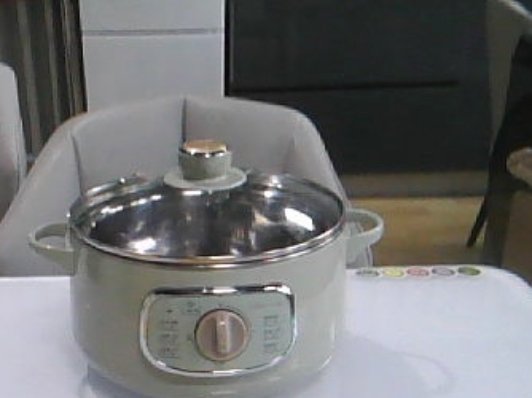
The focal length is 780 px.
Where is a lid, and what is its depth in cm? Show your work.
Pixel: (206, 215)
Endpoints: (74, 203), (343, 203)
Span in pixels = 343 − 74 = 269 px
Real span ≈ 23.7 cm
Depth = focal length × real span ÷ span in pixels = 780 × 23.7 ÷ 269 = 68.7 cm
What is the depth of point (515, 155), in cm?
170.3
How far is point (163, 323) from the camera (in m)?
0.59
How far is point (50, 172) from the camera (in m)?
1.01
